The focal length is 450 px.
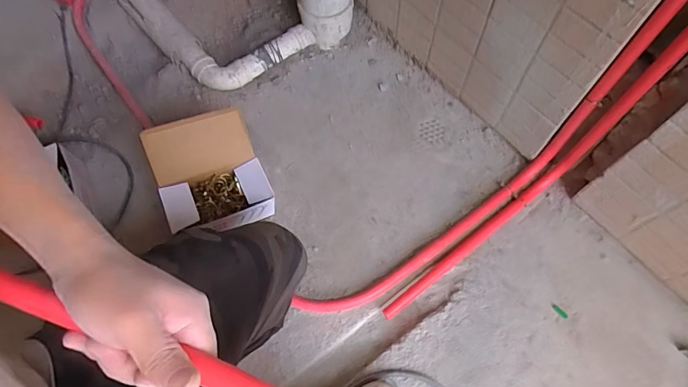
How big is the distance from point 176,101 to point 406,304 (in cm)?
63.2

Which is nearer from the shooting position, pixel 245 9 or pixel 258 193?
pixel 258 193

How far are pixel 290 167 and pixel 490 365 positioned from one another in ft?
1.676

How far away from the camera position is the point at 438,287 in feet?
2.649

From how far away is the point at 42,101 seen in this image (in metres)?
0.939

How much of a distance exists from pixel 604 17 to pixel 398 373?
60.2 cm

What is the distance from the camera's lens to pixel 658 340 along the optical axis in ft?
2.452

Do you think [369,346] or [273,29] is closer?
[369,346]

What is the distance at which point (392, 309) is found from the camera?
787 mm

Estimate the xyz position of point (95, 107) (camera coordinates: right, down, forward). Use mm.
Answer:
(-522, -181, 940)

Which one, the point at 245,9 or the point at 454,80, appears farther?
the point at 245,9

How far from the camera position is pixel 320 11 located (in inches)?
35.66

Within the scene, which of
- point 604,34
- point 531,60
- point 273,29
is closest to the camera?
point 604,34

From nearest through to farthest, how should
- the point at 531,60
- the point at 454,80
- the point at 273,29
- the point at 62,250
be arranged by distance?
1. the point at 62,250
2. the point at 531,60
3. the point at 454,80
4. the point at 273,29

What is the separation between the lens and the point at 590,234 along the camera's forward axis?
2.709 feet

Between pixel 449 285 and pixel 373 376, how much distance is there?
20.8 centimetres

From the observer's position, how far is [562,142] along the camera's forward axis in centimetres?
80.1

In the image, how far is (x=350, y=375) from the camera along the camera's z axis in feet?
2.478

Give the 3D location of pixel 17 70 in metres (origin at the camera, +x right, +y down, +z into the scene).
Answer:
(-0.687, -0.259, 0.940)

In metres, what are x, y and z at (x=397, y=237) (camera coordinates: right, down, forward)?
(0.100, 0.083, 0.839)

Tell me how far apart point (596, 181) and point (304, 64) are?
24.50 inches

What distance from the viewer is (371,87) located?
38.49 inches

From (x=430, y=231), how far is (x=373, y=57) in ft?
1.373
